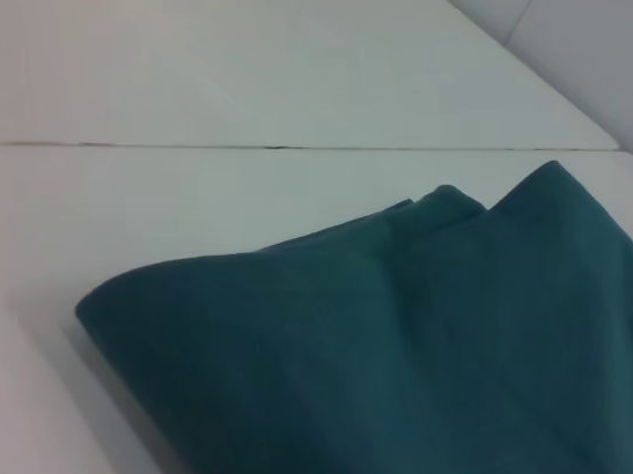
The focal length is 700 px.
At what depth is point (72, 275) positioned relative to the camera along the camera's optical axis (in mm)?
255

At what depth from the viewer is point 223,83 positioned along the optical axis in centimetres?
43.0

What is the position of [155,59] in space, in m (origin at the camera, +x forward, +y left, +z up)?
(0.414, 0.094, 0.104)

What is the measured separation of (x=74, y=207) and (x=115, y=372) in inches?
3.32

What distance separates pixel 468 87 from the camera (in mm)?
644

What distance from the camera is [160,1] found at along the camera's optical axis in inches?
18.97

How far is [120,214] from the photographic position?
29.3cm

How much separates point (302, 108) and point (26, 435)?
0.30m

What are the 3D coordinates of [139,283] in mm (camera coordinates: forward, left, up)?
(238, 60, -16)

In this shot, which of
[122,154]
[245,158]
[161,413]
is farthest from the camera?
[245,158]

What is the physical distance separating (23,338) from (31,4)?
0.25 metres

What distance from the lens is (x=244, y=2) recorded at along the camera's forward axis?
0.55 meters

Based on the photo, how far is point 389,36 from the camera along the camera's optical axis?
653mm

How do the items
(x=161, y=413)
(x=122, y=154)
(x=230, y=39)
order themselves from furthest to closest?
(x=230, y=39) > (x=122, y=154) > (x=161, y=413)

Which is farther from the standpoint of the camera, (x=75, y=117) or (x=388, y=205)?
(x=388, y=205)

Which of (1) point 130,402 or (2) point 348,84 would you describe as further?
(2) point 348,84

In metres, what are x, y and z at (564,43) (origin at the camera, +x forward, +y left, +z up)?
(0.774, -0.265, 0.208)

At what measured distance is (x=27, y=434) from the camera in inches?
7.86

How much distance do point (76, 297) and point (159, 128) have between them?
5.29 inches

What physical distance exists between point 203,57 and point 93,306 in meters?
0.25

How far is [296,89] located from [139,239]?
0.22 m

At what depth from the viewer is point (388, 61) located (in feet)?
1.97

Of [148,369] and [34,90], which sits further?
[34,90]
